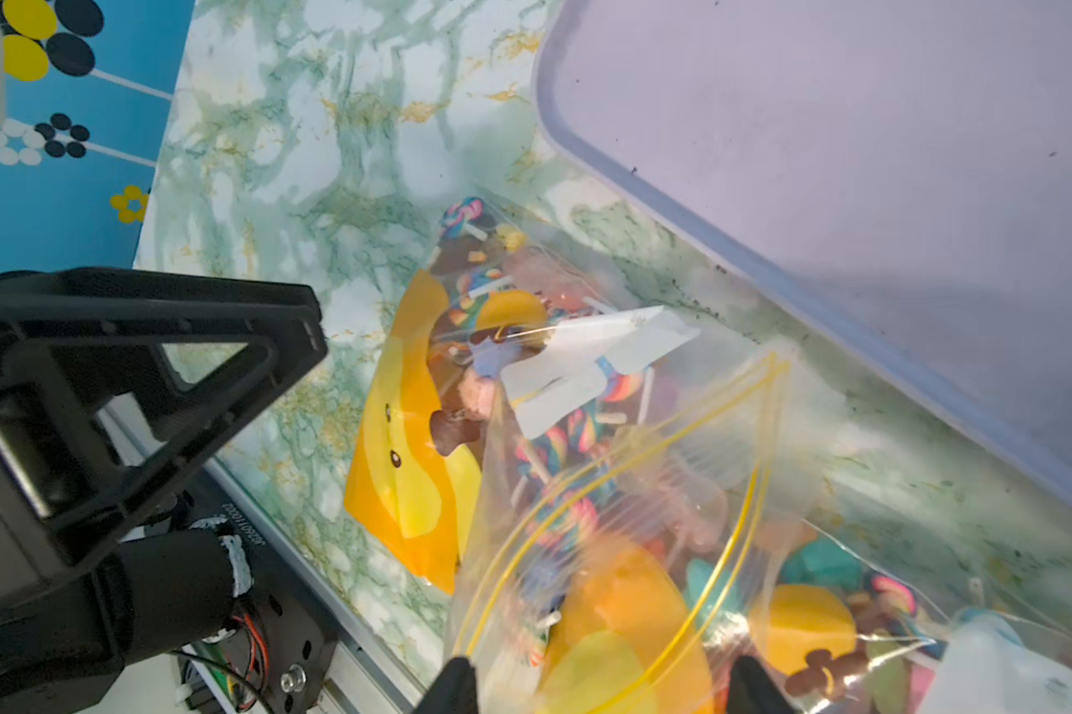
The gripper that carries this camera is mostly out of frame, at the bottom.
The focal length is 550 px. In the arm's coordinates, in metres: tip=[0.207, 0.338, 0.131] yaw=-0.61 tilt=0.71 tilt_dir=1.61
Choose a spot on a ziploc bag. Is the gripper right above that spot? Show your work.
Ziploc bag: at (618, 571)
Where the gripper would land: (721, 568)
Error right in the image ≈ -0.034 m
Error up in the image ≈ -0.004 m
Image right, in the arm's axes = (cos(yaw), sin(yaw)) = (cos(-0.61), sin(-0.61)) = (0.820, -0.573)
Image up, in the arm's axes = (-sin(yaw), cos(yaw)) = (0.573, 0.820)
Move = error right · image right + error up · image up = -0.034 · (0.820, -0.573) + (-0.004) · (0.573, 0.820) = (-0.030, 0.016) m
Goal = tip + move = (0.207, 0.338) + (-0.030, 0.016) = (0.177, 0.354) m
Length of the move = √((-0.030)² + 0.016²) = 0.034 m
Lined up (within 0.02 m)? 0.034 ≥ 0.02, so no
